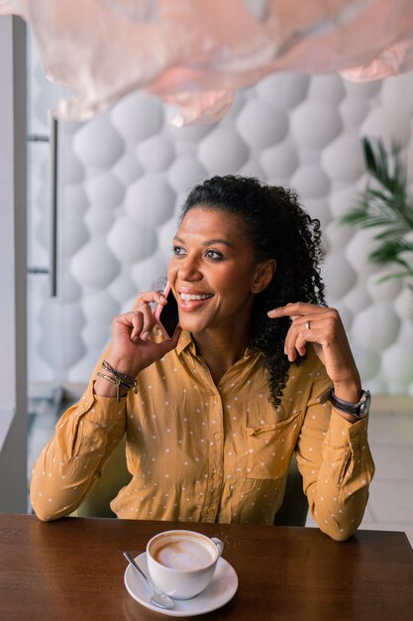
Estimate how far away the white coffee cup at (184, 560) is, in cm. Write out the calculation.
Edges: (145, 553), (222, 553)
Real size across the view: about 12.7 cm
Size in the image = 222 - 145 = 77 px
Focal length: about 730 px
Depth = focal length * real size / size in the image = 730 * 12.7 / 77 = 120.4 cm
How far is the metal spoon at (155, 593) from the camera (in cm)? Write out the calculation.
Edges: (123, 553), (172, 608)
Real size across the view: about 12.1 cm
Size in the image = sqrt((172 - 123)^2 + (608 - 553)^2) = 74 px
Depth = focal length * real size / size in the image = 730 * 12.1 / 74 = 119.4 cm
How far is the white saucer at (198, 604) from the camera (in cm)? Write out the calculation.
Edges: (123, 582), (237, 589)
Real size across the view: about 19.0 cm
Size in the image = sqrt((237 - 123)^2 + (589 - 582)^2) = 114 px
Depth = focal length * real size / size in the image = 730 * 19.0 / 114 = 121.7 cm
